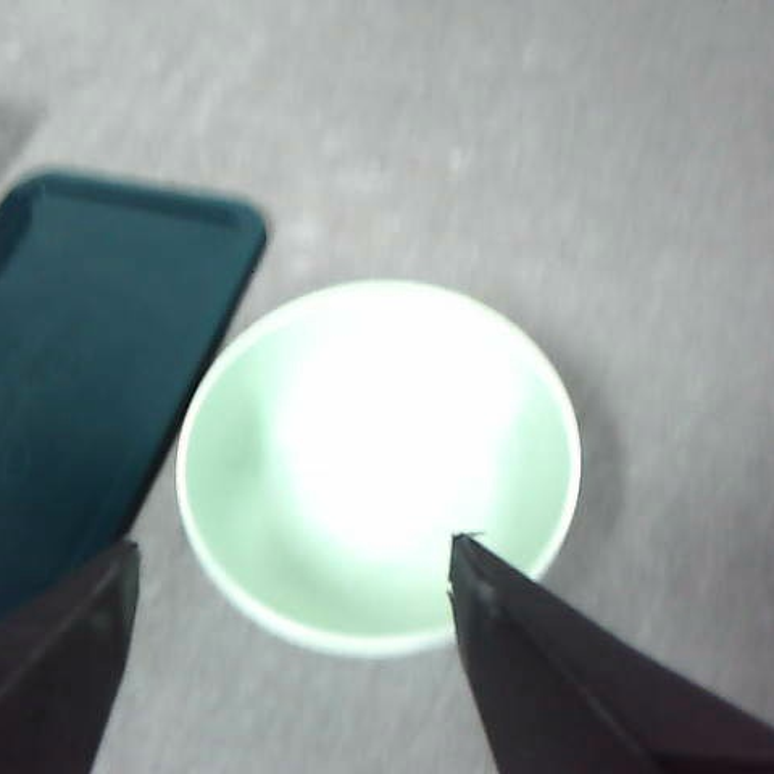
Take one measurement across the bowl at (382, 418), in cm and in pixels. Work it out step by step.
Physical size ≈ 14.6 cm
Edges: (214, 582), (538, 347)
Size in pixels = sqrt((538 - 214)^2 + (582 - 347)^2) = 400 px
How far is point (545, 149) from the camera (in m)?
0.38
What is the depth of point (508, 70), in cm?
40.9
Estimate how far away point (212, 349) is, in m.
0.34
